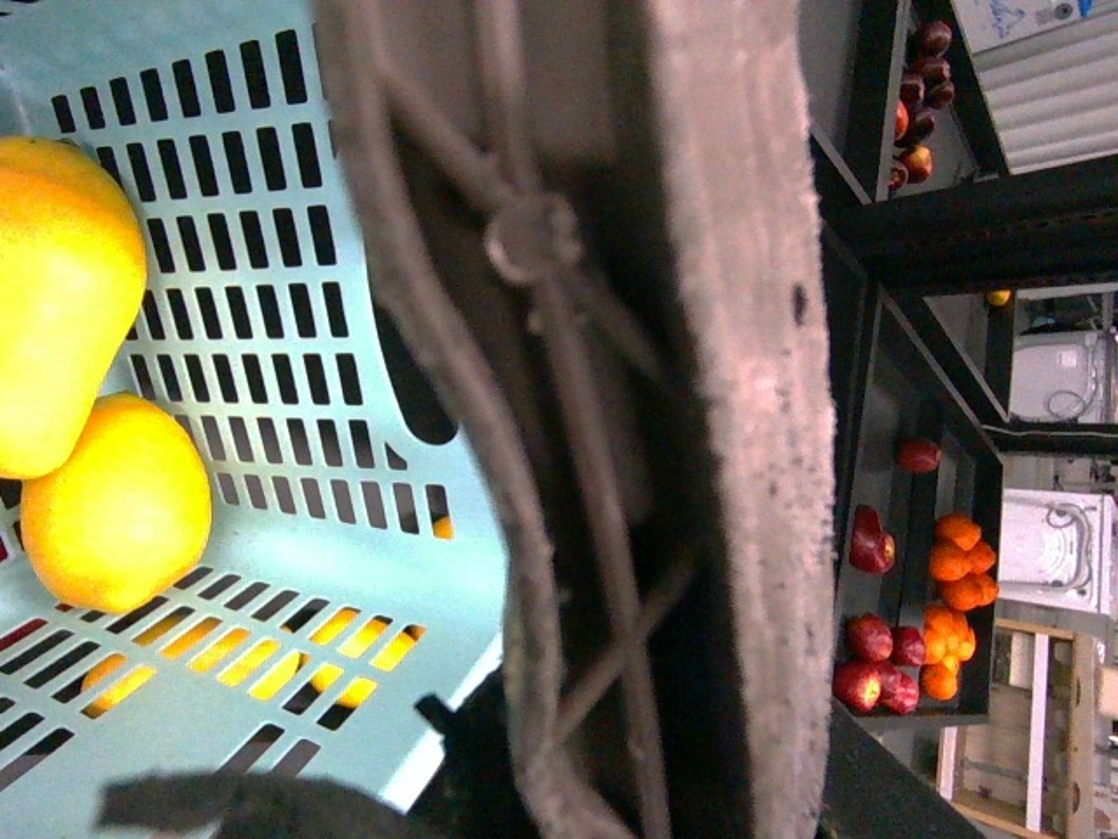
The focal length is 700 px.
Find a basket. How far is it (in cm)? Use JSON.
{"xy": [257, 341], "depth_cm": 27.1}
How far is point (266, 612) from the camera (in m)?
0.279
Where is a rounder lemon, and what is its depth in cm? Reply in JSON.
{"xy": [117, 520], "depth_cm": 25.3}
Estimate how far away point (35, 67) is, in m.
0.247
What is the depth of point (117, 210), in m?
0.243
